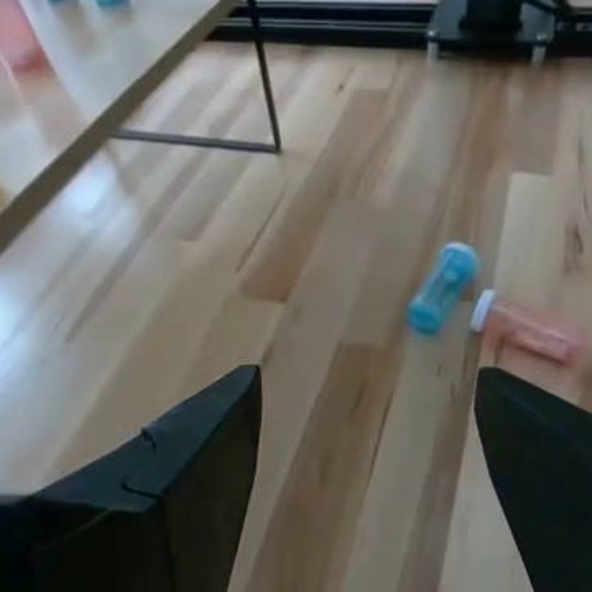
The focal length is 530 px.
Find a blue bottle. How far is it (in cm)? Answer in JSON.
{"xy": [431, 305], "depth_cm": 33.4}
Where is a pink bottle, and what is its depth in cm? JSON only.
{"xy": [512, 323], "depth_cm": 31.8}
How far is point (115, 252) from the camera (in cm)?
42.0
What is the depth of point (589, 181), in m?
0.41
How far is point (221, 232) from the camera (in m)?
0.42
